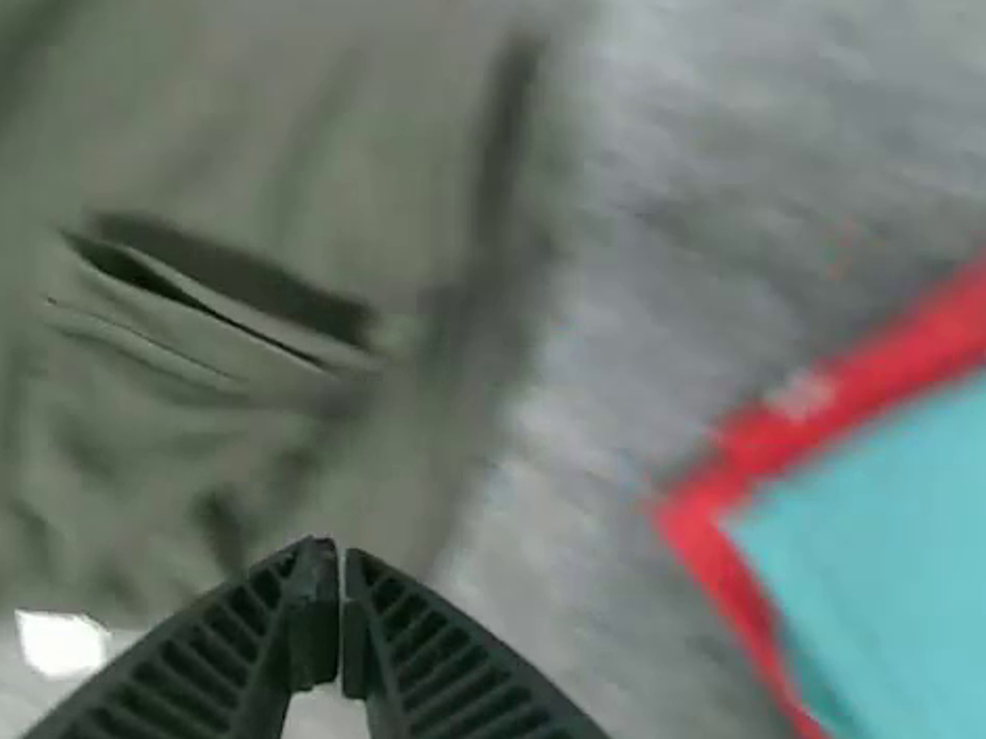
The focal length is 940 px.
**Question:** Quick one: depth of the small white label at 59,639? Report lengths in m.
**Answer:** 0.235 m

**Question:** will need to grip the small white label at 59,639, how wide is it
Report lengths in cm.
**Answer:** 2.1 cm

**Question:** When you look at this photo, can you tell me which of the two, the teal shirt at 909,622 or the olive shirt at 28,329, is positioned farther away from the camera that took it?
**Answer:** the olive shirt

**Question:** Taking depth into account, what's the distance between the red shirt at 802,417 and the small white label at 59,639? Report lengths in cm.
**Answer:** 18.3 cm

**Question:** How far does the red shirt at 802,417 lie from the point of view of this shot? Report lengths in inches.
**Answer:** 8.1 in

